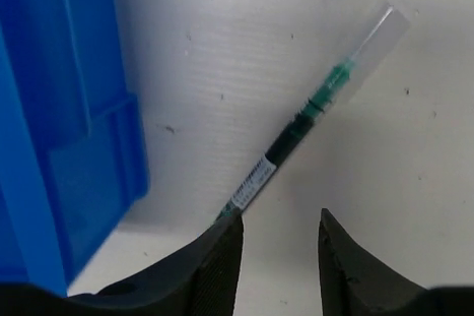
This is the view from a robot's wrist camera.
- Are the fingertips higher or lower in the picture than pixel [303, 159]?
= lower
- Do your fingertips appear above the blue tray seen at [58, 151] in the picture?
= no
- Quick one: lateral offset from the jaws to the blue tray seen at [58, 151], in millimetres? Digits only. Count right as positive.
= -66
